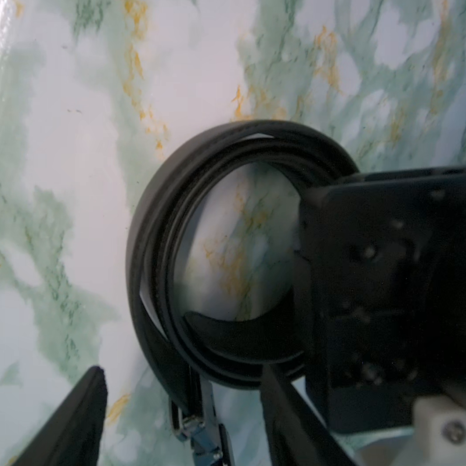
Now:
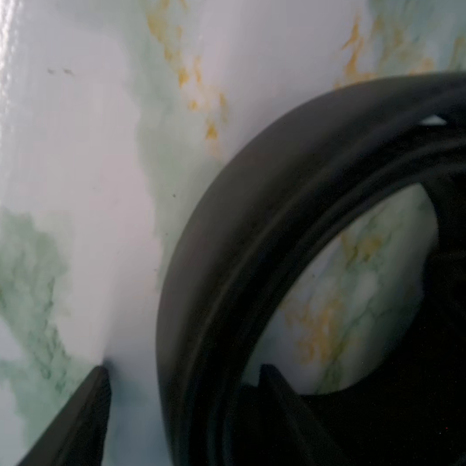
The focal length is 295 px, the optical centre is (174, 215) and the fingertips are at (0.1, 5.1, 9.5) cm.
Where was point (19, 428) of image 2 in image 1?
[35, 336]
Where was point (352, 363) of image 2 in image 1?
[257, 298]
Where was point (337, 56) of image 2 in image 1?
[229, 105]
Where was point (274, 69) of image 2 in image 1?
[194, 112]
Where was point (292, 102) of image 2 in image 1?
[205, 130]
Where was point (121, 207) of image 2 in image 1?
[106, 188]
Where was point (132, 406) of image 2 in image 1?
[111, 322]
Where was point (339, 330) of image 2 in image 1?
[246, 275]
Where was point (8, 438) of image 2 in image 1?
[27, 343]
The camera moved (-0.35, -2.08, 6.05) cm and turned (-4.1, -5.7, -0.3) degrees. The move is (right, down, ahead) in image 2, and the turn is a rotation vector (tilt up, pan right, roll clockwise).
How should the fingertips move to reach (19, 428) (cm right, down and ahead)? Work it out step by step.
Same point in image 1: (35, 336)
Lens distortion: small
With the camera's turn undone = (35, 336) rotated by (4.1, 5.7, 0.3) degrees = (72, 307)
Parallax in y = 307 - 428 = -121 px
Pixels from centre = 307 - 215 = 92 px
Depth = (focal length * move down - pixels from centre * move ahead) / parallax = (295 * (-2.08) - 92 * 6.05) / (-121) = (-613.6 - 556.6) / (-121) = -1170.2 / (-121) = 9.7 cm
Right of the camera ~ -5.1 cm
Down from the camera ~ 6.6 cm
Offset = (right, down, depth) - fingertips = (-5.1, 6.6, 9.7) - (0.1, 5.1, 9.5) = (-5.2, 1.5, 0.2) cm
Between the fingers? no
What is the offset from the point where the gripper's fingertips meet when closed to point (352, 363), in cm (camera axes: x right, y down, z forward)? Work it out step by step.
Same point in image 1: (257, 298)
Lens distortion: small
With the camera's turn undone = (257, 298) rotated by (4.1, 5.7, 0.3) degrees = (288, 279)
Parallax in y = 279 - 363 = -84 px
Pixels from centre = 279 - 215 = 64 px
Depth = (focal length * move down - pixels from centre * move ahead) / parallax = (295 * (-2.08) - 64 * 6.05) / (-84) = (-613.6 - 387.2) / (-84) = -1000.8 / (-84) = 11.9 cm
Right of the camera ~ 7.2 cm
Down from the camera ~ 5.6 cm
Offset = (right, down, depth) - fingertips = (7.2, 5.6, 11.9) - (0.1, 5.1, 9.5) = (7.1, 0.5, 2.4) cm
Between the fingers? no
